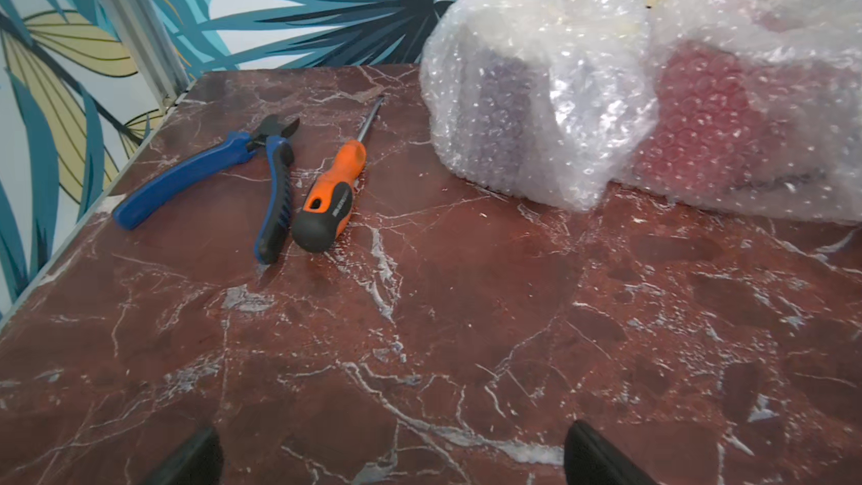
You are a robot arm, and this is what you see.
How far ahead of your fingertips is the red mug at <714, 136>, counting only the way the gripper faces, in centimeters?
13.5 centimeters.

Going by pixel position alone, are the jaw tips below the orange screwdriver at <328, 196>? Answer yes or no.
Yes.

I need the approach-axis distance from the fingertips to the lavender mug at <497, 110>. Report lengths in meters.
0.136 meters.

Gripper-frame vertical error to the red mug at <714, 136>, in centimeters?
Up by 5.0 centimeters.

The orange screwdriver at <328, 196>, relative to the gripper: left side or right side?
Left.

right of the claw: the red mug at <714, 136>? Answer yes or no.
Yes.

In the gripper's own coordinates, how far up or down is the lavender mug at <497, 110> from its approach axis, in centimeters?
Up by 6.2 centimeters.

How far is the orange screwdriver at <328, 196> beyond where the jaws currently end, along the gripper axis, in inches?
5.5 inches.

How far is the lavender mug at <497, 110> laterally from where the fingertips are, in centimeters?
Right by 5.8 centimeters.

